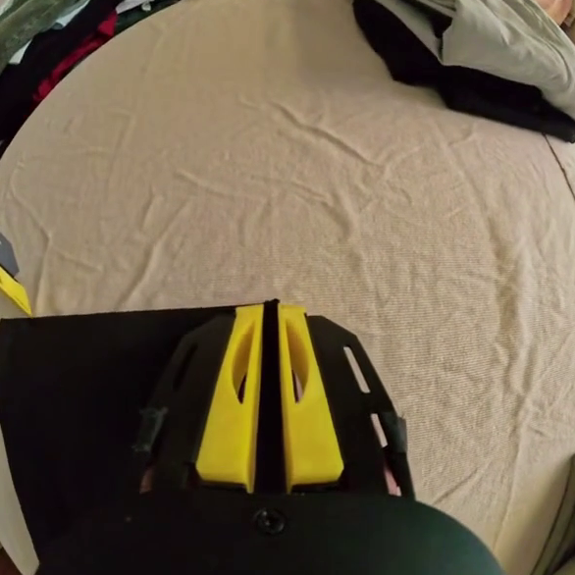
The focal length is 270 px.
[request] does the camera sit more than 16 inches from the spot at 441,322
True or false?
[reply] false
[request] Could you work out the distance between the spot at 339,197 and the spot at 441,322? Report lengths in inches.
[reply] The direct distance between the spot at 339,197 and the spot at 441,322 works out to 4.8 inches.
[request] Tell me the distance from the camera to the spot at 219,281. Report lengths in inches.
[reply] From where the picture was taken, the spot at 219,281 is about 7.7 inches away.
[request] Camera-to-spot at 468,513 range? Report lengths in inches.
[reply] The depth of the spot at 468,513 is 5.9 inches.
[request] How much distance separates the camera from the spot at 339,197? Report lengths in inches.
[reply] The range from the camera to the spot at 339,197 is 8.2 inches.
